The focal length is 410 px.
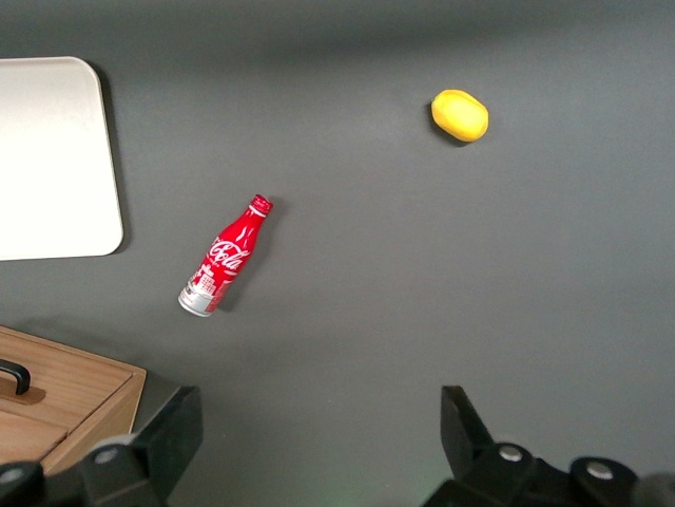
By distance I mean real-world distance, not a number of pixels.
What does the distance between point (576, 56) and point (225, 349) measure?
26.19 inches

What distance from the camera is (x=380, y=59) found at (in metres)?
0.56

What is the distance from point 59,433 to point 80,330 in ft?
0.70

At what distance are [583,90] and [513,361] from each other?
0.42 m

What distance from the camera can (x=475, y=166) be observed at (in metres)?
0.59

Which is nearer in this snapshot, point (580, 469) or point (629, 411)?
point (580, 469)

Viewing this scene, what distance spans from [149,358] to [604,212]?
2.390 feet

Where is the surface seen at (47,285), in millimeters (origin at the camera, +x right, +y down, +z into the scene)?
(-439, 47, 599)

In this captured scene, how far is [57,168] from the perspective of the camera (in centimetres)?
56.8

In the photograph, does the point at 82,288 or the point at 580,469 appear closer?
the point at 580,469

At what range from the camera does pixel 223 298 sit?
610 millimetres

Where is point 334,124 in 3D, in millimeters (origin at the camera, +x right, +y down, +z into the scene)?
(-11, -183, 571)

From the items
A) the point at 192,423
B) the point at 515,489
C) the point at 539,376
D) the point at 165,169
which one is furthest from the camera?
the point at 539,376

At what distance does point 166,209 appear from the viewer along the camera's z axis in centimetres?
58.5

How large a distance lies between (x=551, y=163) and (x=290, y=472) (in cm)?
63.4

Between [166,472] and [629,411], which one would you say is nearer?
[166,472]

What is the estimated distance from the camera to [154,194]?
22.88 inches

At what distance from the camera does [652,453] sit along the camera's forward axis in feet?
2.24

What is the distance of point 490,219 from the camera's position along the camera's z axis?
0.60 meters

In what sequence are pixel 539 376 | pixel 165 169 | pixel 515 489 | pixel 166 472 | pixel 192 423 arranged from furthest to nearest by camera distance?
pixel 539 376, pixel 165 169, pixel 192 423, pixel 166 472, pixel 515 489

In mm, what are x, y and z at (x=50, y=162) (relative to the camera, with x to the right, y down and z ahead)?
(-411, -129, 566)

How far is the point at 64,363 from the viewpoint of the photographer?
566 mm

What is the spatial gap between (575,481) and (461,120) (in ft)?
1.66
